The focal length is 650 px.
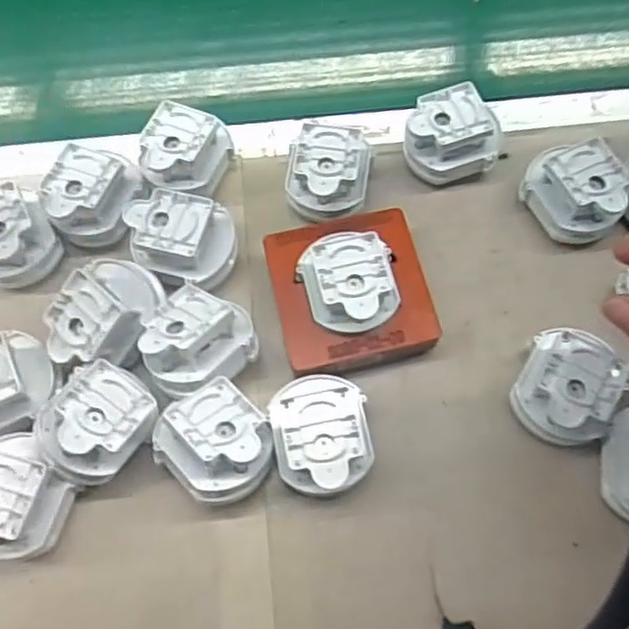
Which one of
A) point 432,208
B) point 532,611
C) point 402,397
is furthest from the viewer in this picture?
point 432,208

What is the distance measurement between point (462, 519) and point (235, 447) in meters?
0.149

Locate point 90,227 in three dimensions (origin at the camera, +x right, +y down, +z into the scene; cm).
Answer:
(-15.7, -6.1, 45.2)

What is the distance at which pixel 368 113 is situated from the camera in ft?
1.671

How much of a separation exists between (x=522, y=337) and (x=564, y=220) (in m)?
0.085

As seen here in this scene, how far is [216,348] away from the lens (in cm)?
40.5

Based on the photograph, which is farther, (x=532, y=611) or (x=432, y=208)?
(x=432, y=208)

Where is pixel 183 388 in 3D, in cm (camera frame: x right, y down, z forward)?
(-8.0, 4.5, 39.8)

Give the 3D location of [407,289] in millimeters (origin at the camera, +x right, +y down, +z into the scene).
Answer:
(62, -16, 426)

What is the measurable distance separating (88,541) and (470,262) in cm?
30.7

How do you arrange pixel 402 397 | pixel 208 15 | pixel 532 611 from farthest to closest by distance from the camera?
pixel 208 15, pixel 402 397, pixel 532 611

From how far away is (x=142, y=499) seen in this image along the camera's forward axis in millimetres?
411

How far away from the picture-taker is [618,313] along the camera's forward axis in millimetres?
289

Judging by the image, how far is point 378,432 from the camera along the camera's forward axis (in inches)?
16.53

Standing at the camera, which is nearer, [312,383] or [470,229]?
[312,383]

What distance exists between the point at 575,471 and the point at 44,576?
33.3cm

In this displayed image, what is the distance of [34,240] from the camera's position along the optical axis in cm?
44.0

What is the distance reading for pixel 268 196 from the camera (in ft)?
1.593

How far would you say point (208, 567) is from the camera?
15.67 inches

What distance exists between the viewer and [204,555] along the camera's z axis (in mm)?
400

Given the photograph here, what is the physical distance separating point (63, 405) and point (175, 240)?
0.406 feet

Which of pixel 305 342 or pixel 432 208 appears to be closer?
pixel 305 342

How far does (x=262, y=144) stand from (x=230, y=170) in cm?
3.4
